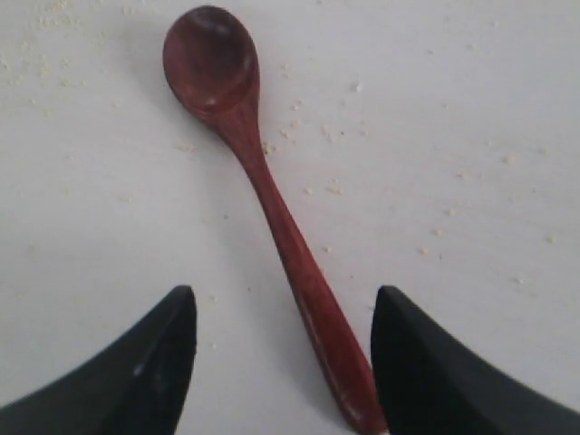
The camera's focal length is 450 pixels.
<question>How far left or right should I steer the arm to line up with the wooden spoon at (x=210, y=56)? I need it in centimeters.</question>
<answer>3.2 cm left.</answer>
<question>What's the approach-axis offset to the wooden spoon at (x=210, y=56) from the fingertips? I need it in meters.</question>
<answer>Around 0.105 m forward.</answer>
